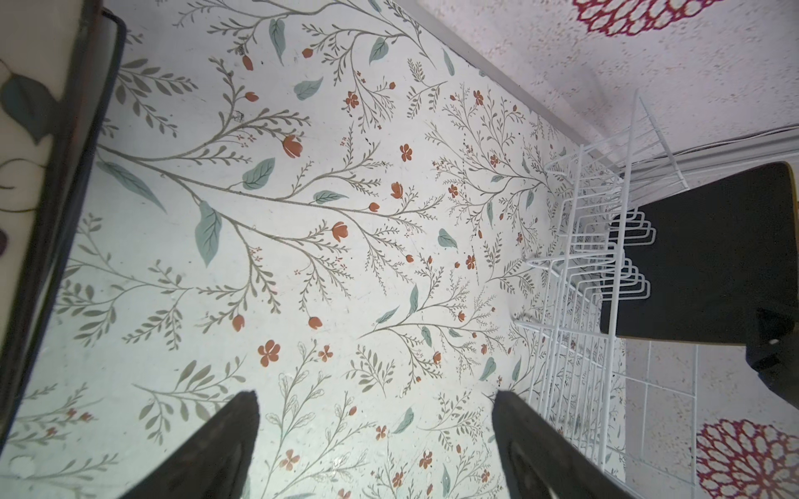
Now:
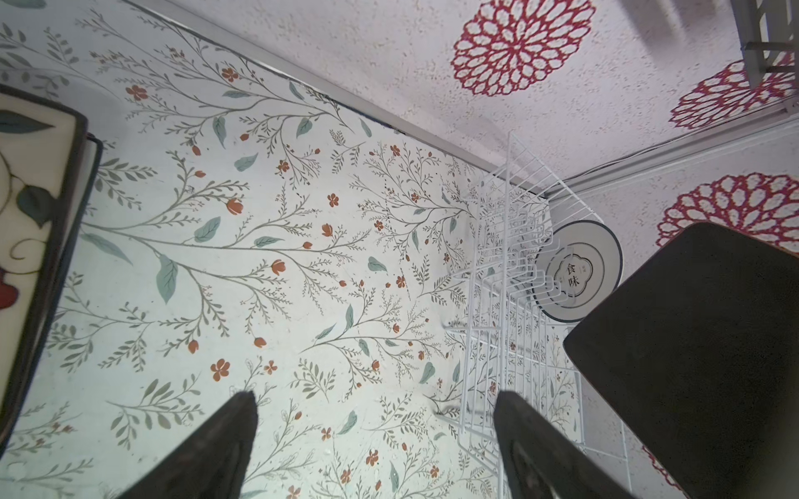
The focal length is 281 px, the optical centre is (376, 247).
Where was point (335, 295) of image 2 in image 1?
[400, 272]
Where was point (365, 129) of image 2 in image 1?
[448, 64]
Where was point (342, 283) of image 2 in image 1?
[409, 258]
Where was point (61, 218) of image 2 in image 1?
[66, 134]
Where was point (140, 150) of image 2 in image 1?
[175, 52]
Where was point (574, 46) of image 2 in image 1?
out of view
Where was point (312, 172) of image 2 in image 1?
[384, 113]
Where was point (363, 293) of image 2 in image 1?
[431, 273]
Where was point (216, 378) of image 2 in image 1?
[264, 363]
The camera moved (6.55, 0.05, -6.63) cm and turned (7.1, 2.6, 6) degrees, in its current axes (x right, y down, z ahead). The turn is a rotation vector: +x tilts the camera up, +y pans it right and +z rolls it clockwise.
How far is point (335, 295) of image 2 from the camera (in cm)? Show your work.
Same point in image 1: (400, 272)
Lens distortion: small
Without the rotation = (400, 272) rotated by (-7.1, -2.6, -6) degrees = (392, 305)
Parallax in x = 392 - 335 = 57 px
Pixels from centre = 392 - 376 = 16 px
Depth = (focal length * move right - pixels from centre * move ahead) / parallax = (281 * 6.55 - 16 * (-6.63)) / 57 = (1840.55 - (-106.08)) / 57 = 1946.63 / 57 = 34.2 cm
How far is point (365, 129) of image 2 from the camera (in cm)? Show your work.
Same point in image 1: (448, 64)
Lens distortion: small, but non-square pixels can throw off triangulation
Depth by eye: about 41.7 cm
